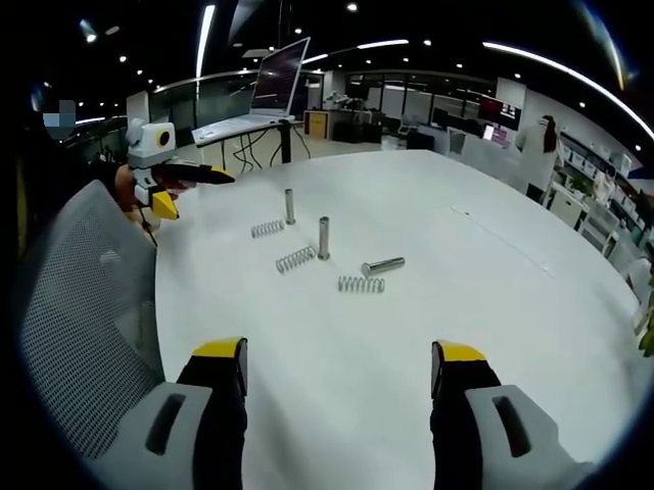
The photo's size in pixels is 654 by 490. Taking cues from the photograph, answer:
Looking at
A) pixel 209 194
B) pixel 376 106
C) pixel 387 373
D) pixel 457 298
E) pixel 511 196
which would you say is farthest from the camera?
pixel 376 106

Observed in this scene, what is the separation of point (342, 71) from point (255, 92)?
6.012m

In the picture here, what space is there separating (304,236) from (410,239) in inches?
6.58

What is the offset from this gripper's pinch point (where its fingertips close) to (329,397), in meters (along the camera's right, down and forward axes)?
(-0.009, 0.061, 0.024)

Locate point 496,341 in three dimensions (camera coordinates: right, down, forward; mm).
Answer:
(187, 107, 184)

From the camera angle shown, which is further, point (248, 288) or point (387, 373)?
point (248, 288)

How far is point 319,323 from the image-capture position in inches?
8.22

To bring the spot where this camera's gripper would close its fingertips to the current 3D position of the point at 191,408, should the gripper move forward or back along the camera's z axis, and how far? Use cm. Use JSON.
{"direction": "back", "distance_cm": 8.7}

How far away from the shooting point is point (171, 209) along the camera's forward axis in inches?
7.41

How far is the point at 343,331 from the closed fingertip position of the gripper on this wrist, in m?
0.079

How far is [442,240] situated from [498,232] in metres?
0.180

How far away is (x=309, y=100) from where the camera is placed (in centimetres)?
481.6

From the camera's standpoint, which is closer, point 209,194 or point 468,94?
point 209,194

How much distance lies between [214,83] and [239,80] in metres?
0.688

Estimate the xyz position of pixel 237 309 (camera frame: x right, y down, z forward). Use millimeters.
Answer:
(-107, 66, 213)

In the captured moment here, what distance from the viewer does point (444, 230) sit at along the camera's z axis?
36.3cm

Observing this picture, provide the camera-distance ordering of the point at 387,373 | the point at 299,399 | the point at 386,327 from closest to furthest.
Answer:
1. the point at 299,399
2. the point at 387,373
3. the point at 386,327

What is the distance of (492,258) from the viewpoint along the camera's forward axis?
304 mm

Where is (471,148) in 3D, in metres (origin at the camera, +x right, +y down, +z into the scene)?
(0.770, -0.574, 0.952)

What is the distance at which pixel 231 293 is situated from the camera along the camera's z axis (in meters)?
0.229

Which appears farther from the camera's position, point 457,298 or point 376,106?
point 376,106

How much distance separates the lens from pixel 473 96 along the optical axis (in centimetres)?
365.7

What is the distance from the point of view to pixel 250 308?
0.216m

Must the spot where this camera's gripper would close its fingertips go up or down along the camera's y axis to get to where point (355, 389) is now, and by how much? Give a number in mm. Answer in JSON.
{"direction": "down", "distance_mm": 57}

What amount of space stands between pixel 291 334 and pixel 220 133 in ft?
1.566

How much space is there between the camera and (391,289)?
0.249 m

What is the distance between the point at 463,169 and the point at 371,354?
90.7cm
